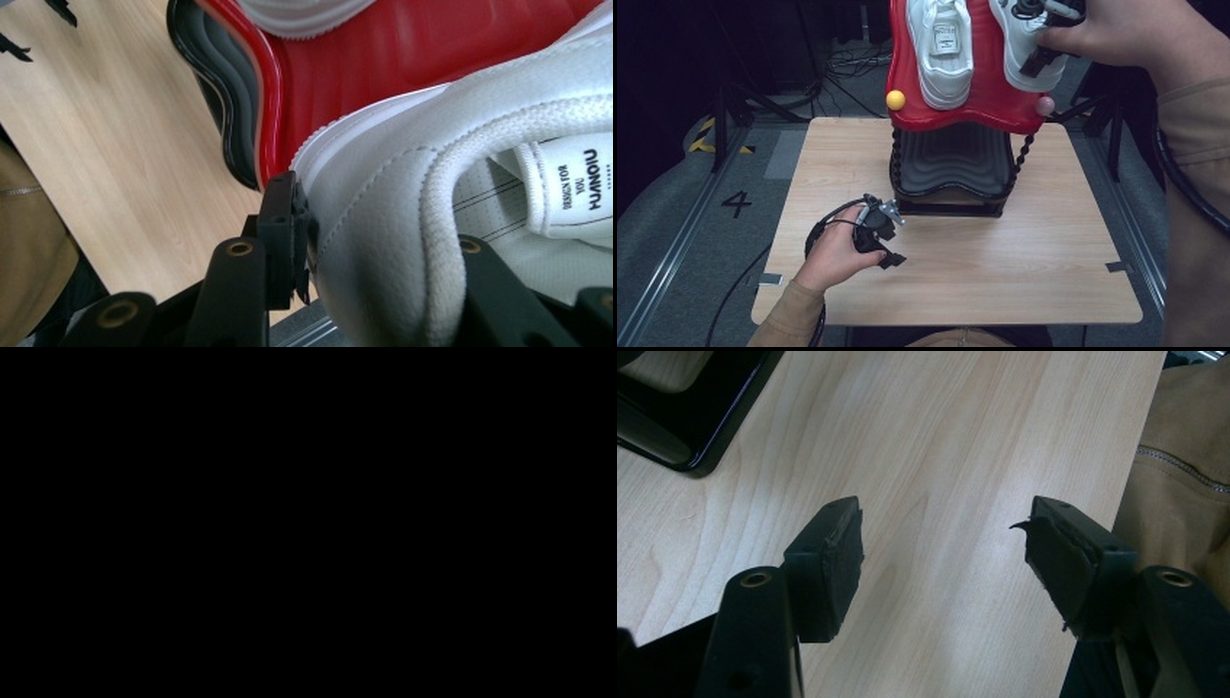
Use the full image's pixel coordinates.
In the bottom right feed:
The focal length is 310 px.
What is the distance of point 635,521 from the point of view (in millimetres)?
182

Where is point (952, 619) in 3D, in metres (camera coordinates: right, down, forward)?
(0.018, 0.058, 0.193)

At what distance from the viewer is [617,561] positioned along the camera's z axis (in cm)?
17.8

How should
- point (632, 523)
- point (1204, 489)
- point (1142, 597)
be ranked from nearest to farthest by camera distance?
point (1142, 597)
point (632, 523)
point (1204, 489)

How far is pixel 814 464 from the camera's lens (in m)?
0.198

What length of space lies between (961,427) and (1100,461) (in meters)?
0.102

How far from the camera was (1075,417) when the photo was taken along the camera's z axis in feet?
0.735

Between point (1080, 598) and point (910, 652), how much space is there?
13.3cm

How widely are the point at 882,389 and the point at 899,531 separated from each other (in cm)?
9.7

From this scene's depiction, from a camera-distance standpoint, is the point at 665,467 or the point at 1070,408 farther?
the point at 1070,408

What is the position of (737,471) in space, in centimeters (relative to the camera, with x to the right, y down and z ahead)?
(-11.5, -3.3, 19.2)

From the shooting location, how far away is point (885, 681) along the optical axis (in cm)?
18.4

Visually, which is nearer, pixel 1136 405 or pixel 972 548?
pixel 972 548

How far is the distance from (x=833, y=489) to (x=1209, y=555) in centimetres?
24.2

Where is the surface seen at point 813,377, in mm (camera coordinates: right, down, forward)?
(-73, -97, 206)

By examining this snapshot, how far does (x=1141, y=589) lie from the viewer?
0.227 ft

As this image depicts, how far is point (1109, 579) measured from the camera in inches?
2.89

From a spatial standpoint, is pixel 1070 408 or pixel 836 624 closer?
pixel 836 624

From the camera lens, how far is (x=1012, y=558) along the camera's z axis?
20.3 centimetres

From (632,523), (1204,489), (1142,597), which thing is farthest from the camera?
(1204,489)

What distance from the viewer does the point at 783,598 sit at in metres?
0.066

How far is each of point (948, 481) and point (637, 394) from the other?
19.4 centimetres

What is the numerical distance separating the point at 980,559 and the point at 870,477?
0.088m
